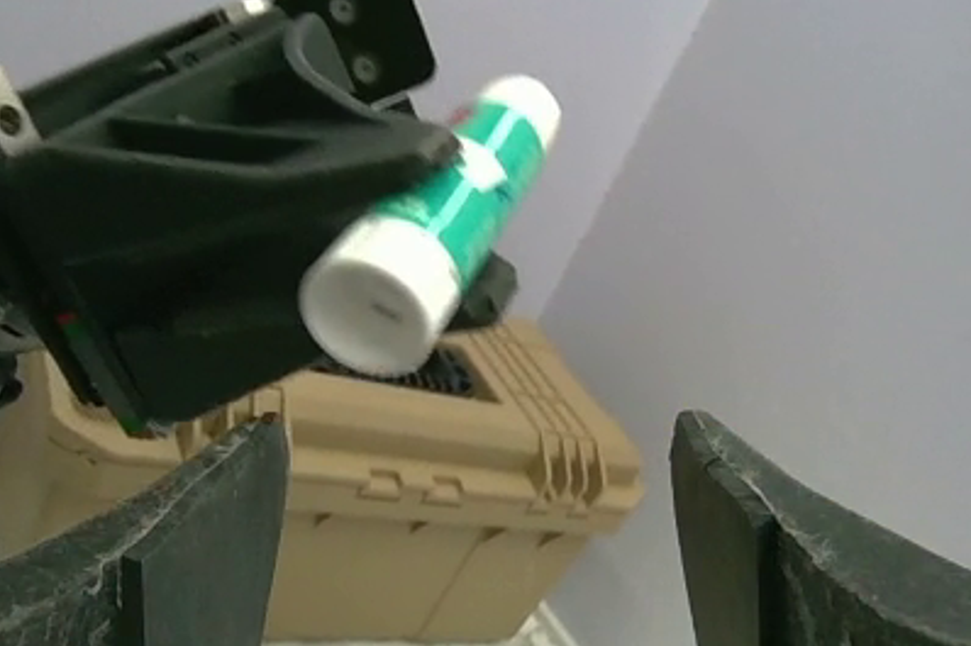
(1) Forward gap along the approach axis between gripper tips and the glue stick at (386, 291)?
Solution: 0.6cm.
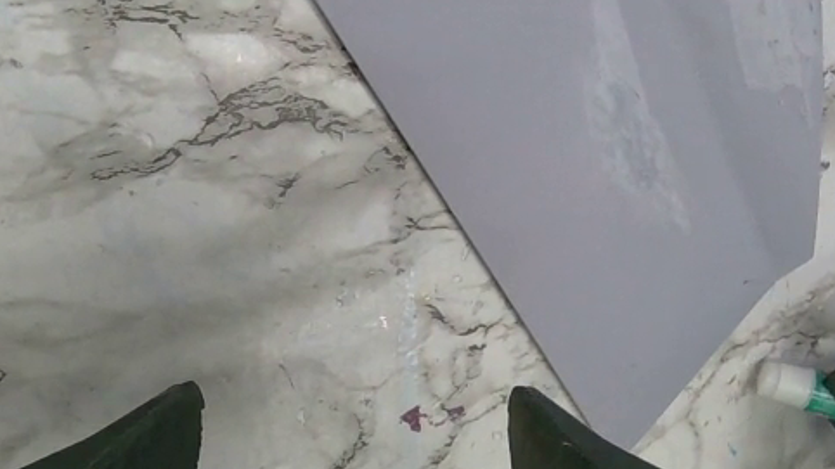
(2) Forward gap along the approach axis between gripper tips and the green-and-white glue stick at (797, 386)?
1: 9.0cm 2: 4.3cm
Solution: 1
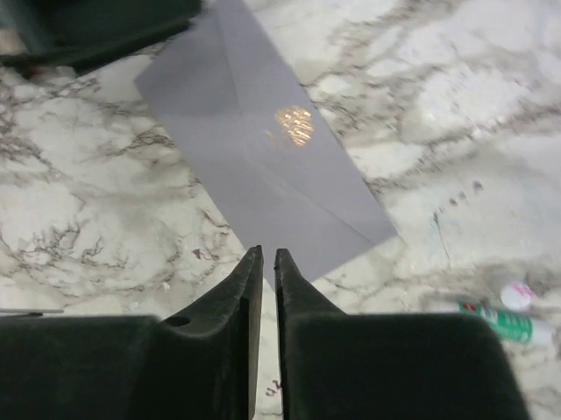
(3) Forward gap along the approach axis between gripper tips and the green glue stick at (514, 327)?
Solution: 0.8cm.
